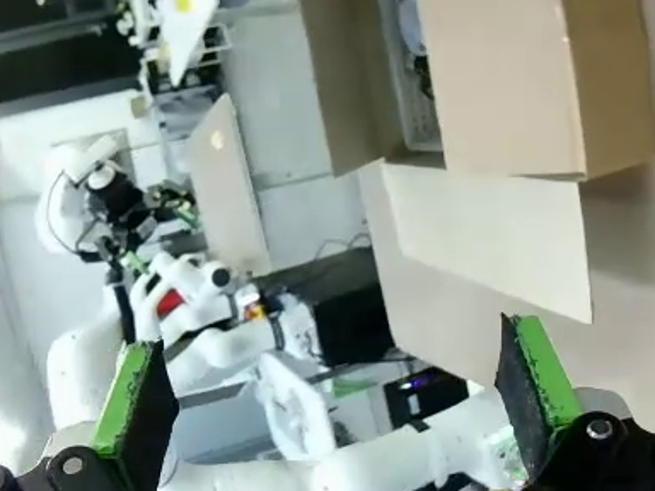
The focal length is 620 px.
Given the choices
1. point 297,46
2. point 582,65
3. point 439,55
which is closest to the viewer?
point 582,65

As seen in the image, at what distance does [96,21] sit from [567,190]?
220.64 inches

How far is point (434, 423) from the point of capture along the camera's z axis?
3.311 ft

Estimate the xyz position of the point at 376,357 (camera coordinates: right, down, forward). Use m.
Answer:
(0.171, 0.392, 2.145)

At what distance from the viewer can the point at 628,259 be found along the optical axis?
0.551 m

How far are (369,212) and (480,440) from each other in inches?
17.40

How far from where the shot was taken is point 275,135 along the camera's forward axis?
3961 millimetres

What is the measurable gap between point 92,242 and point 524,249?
589 mm

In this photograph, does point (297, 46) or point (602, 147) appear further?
point (297, 46)

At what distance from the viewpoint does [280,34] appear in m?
3.422

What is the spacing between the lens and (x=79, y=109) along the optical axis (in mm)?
4951

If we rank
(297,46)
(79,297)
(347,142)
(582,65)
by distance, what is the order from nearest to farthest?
(582,65) → (347,142) → (297,46) → (79,297)

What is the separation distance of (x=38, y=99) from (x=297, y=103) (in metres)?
2.870

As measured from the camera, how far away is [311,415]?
209.0cm

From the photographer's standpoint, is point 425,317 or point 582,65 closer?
point 582,65

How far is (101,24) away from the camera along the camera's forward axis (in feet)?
16.987

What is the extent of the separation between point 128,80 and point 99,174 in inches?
192.80

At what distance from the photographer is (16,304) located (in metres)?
4.798

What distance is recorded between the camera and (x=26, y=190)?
189.73 inches

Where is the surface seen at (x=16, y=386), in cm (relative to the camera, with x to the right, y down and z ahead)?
(-233.5, 109.7, 420.6)

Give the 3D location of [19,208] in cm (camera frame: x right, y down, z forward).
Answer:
(-260.4, -28.1, 480.3)

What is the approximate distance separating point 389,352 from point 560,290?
5.557ft

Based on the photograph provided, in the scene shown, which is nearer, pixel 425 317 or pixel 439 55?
pixel 439 55
